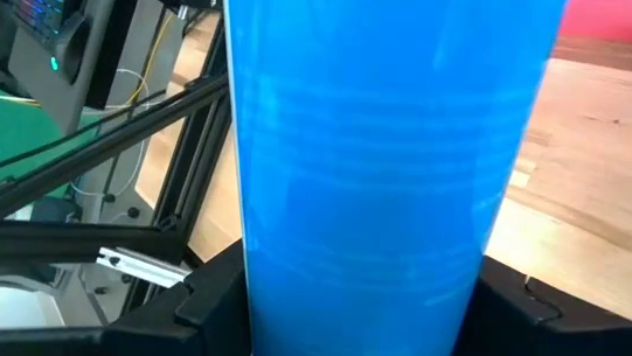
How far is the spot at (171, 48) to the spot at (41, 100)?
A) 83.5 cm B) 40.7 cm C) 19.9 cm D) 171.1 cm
B
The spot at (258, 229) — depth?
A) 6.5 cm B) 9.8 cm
A
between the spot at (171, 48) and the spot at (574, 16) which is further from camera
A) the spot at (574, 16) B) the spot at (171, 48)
B
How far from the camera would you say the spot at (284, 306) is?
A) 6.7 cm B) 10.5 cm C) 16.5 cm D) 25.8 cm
A
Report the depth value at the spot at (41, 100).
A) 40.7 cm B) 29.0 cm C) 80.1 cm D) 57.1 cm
C
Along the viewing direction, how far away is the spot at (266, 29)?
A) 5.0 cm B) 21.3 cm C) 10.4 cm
A
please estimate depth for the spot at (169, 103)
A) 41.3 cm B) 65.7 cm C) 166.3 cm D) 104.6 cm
A
